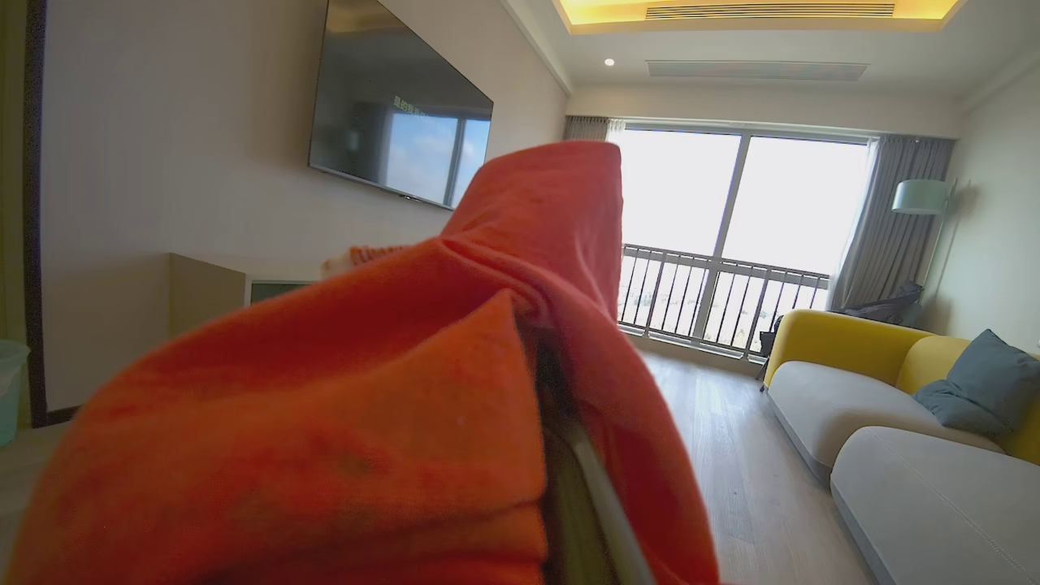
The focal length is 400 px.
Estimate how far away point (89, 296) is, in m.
1.030
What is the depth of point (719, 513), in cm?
123.1
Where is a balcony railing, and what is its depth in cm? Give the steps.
Pixel: (699, 299)
Edges: (714, 348), (727, 259)
Size in pixels = sqrt((727 - 714)**2 + (348 - 259)**2) = 90 px
Real size ~ 75.7 cm
Depth = focal length * real size / size in pixels = 400 * 75.7 / 90 = 336.4 cm
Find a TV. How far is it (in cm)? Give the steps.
Pixel: (402, 112)
Edges: (391, 191), (413, 32)
Size in pixels = sqrt((413 - 391)**2 + (191 - 32)**2) = 161 px
Real size ~ 69.9 cm
Depth = focal length * real size / size in pixels = 400 * 69.9 / 161 = 173.7 cm
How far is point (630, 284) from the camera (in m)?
3.612
